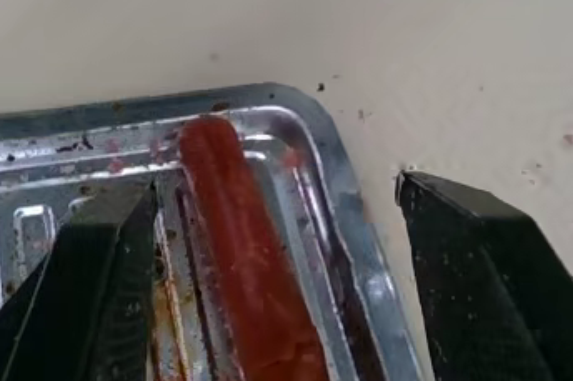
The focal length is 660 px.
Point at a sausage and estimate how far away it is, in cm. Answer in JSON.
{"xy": [257, 308], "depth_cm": 13.3}
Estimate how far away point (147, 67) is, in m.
0.19
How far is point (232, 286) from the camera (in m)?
0.14
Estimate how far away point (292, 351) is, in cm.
12.8
